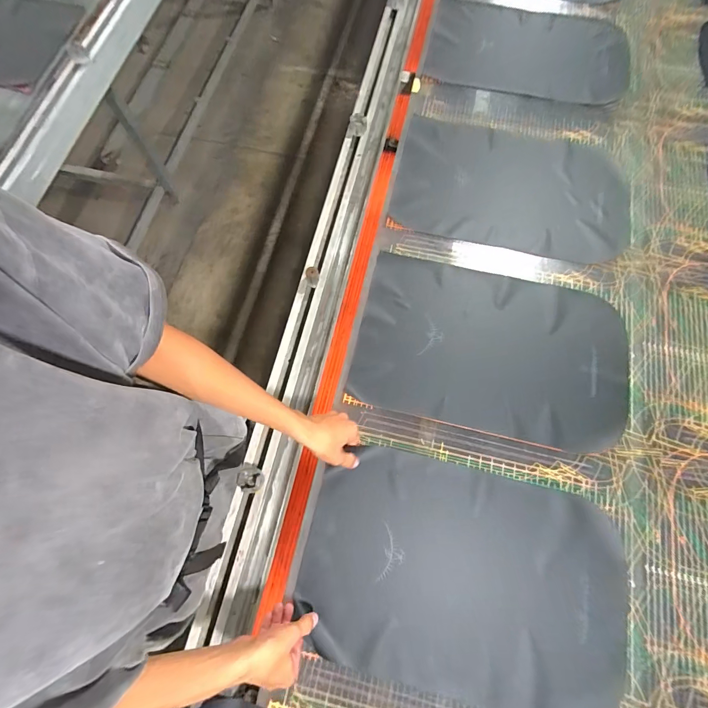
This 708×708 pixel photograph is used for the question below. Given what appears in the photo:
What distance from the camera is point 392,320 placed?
710mm

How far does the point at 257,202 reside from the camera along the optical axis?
5.402 feet

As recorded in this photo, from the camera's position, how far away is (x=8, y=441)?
213mm

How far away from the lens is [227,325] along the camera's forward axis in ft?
4.78

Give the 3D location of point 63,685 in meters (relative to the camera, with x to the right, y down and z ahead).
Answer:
(-0.228, 0.261, 0.284)

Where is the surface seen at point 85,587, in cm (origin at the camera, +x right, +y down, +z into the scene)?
(-19.5, 17.0, 26.3)

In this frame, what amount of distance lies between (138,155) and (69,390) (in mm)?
1569

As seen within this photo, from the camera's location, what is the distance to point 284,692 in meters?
0.53

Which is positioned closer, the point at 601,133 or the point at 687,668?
the point at 687,668

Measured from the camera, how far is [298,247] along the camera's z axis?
154.2cm

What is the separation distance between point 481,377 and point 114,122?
156.0 centimetres

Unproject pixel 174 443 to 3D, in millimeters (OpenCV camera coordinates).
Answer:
(-193, 96, 389)

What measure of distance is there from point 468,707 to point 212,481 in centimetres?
49.7

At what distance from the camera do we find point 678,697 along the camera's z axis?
0.53 metres

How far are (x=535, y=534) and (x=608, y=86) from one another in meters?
1.41

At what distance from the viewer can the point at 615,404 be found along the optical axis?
0.67m

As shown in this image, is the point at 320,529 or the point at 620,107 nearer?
the point at 320,529

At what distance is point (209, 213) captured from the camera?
1600mm

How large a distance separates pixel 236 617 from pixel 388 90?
45.85 inches

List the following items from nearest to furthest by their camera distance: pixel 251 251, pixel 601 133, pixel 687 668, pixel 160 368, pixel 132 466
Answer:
pixel 132 466
pixel 160 368
pixel 687 668
pixel 601 133
pixel 251 251

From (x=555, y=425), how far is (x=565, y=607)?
286 mm

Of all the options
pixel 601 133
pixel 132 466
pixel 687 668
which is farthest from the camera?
pixel 601 133
